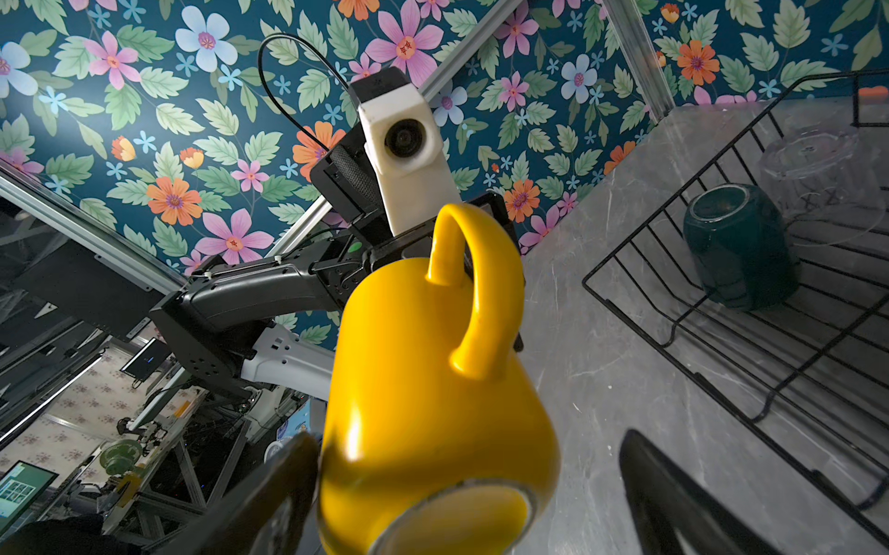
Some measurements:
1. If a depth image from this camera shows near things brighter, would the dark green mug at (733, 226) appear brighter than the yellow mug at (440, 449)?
No.
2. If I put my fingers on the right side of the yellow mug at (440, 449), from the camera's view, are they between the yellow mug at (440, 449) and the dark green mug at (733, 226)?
Yes.
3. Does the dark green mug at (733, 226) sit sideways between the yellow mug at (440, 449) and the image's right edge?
Yes.
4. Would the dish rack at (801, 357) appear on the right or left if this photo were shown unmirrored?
Right.
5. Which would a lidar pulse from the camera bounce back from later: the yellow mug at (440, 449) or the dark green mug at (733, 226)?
The dark green mug.
